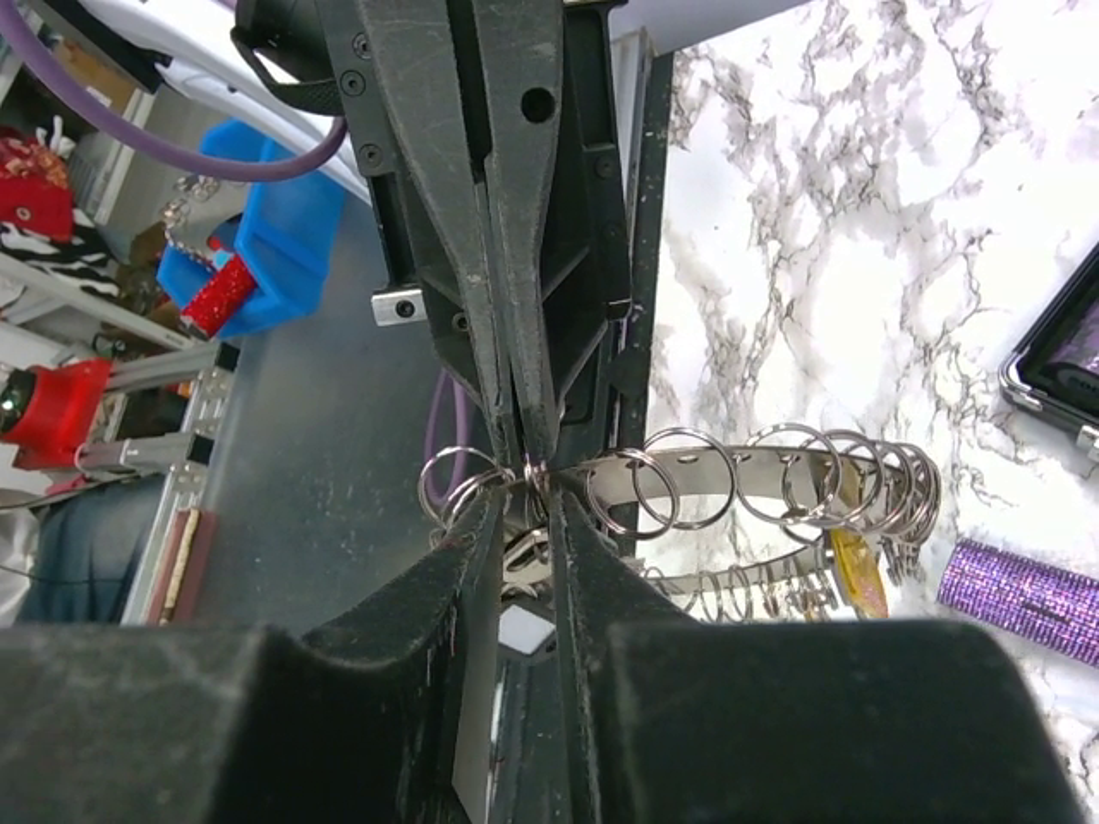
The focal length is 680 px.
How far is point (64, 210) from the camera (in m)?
1.733
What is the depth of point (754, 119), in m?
0.531
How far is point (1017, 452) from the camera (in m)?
0.361
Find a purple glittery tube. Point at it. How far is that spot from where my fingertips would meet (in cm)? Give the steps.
Where the fingertips would meet: pixel (526, 505), depth: about 14.9 cm
Purple glittery tube: pixel (1039, 601), depth: about 30.5 cm
Ahead = object depth - fingertip depth = 30.5 - 14.9 = 15.6 cm
Right of the fingertips: about 22.8 cm
Down from the fingertips: about 6.6 cm
Total distance = sqrt(ahead^2 + right^2 + down^2) = sqrt(15.6^2 + 22.8^2 + 6.6^2) = 28.4 cm
